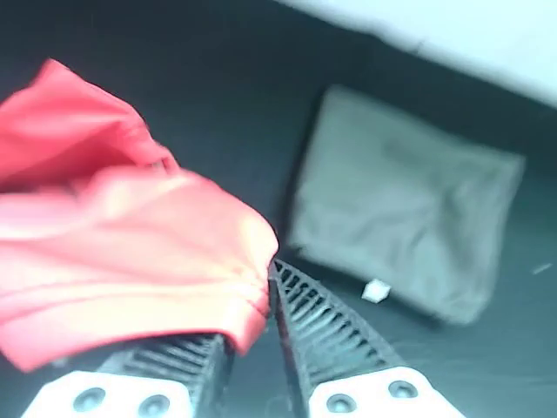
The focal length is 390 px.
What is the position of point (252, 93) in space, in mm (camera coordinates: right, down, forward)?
(-19, -97, 346)

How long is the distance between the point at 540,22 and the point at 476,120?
0.100 metres

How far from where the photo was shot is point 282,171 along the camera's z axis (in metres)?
0.333

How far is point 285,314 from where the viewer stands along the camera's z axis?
0.105 m

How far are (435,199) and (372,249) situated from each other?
0.257ft

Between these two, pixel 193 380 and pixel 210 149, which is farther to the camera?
pixel 210 149

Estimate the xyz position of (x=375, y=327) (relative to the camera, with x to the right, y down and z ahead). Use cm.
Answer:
(8.1, 9.8, 31.6)

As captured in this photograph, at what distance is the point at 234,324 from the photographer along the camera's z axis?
10.2 centimetres

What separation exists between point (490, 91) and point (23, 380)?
0.475 metres

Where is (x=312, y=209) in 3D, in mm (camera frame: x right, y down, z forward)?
(29, 4, 293)

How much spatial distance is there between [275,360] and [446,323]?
14.9 centimetres

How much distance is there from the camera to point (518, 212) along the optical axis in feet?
1.235

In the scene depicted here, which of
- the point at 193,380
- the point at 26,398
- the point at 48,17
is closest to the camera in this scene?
the point at 193,380

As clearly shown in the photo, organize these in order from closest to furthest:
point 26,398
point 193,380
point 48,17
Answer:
1. point 193,380
2. point 26,398
3. point 48,17

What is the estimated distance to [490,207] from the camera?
0.354m

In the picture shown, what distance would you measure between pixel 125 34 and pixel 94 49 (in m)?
0.029

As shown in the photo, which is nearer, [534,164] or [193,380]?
[193,380]

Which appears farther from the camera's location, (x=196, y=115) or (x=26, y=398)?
(x=196, y=115)

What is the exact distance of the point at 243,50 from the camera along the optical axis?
0.355 m

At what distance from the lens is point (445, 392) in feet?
1.030

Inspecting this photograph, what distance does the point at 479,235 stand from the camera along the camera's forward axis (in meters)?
0.338

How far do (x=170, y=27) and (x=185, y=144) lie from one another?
4.32 inches

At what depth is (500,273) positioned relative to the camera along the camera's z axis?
0.355 m
